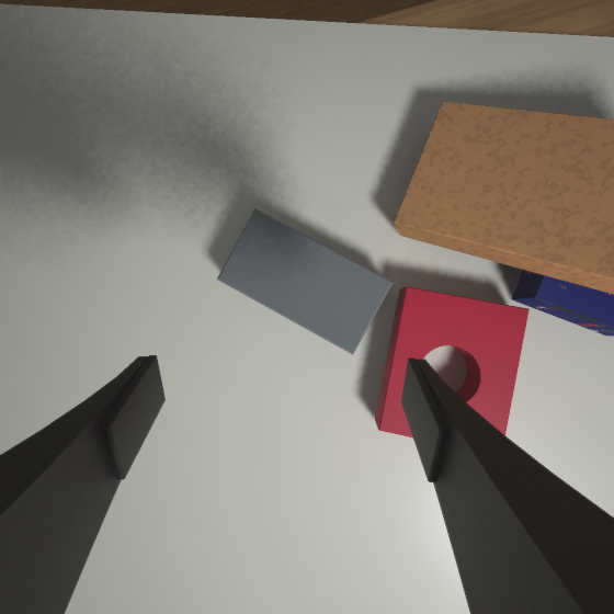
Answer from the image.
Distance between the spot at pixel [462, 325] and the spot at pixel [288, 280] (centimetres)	8
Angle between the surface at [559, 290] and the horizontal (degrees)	0
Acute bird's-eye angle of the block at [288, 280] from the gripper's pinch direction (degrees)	28
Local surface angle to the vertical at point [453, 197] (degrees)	70
